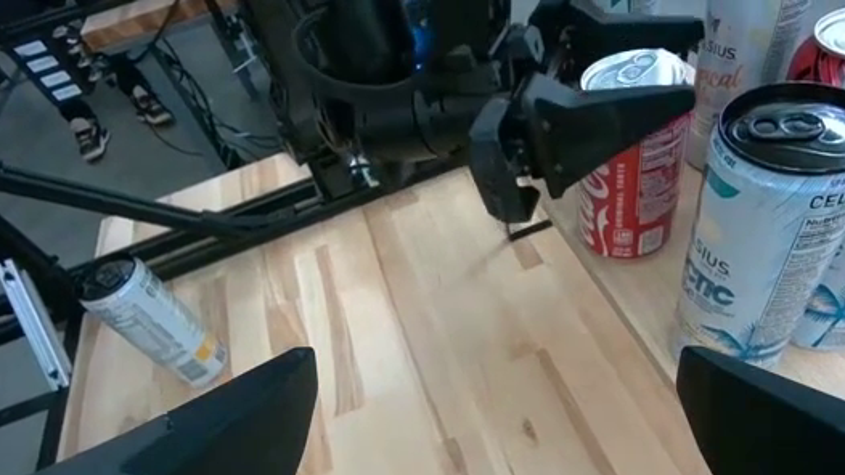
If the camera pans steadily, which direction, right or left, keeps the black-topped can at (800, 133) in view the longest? Right.
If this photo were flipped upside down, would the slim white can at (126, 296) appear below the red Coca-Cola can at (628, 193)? No.
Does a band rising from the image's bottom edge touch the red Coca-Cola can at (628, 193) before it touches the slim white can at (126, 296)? No.
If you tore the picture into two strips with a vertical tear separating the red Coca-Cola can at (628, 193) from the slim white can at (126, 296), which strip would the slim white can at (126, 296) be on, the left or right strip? Left.
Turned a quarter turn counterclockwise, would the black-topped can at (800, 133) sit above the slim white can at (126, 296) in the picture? Yes.
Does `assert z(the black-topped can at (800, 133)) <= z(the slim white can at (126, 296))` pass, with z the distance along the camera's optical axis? Yes.
